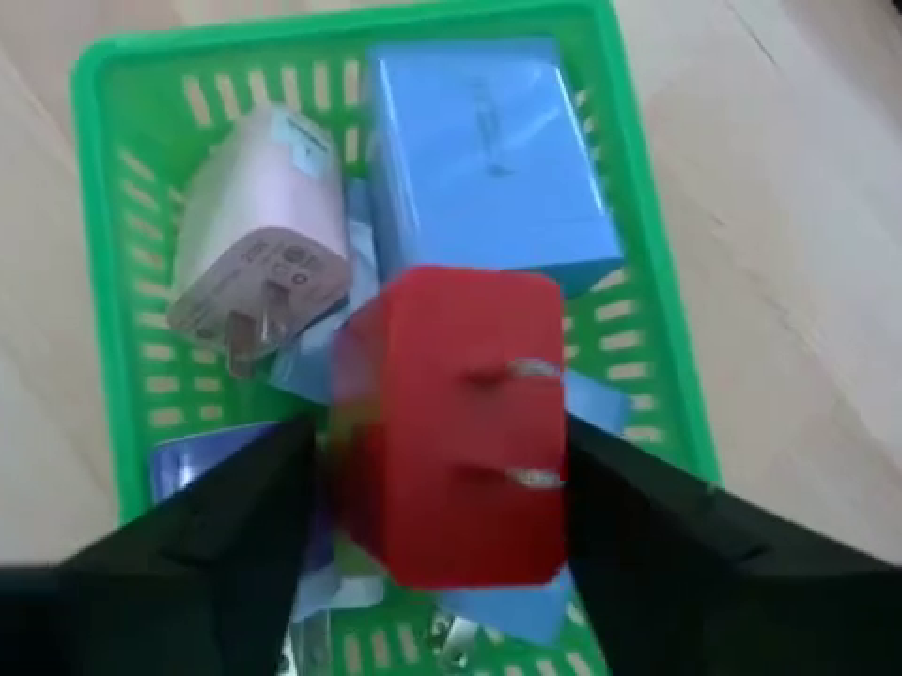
[INFO] hand lateral shift for the green basket at (168, 85): 5 cm to the left.
[INFO] alignment offset from the gripper axis to the pale blue block at (485, 188): 1 cm to the right and 4 cm up.
[INFO] up-down alignment to the green basket at (168, 85), tool frame: 6 cm up.
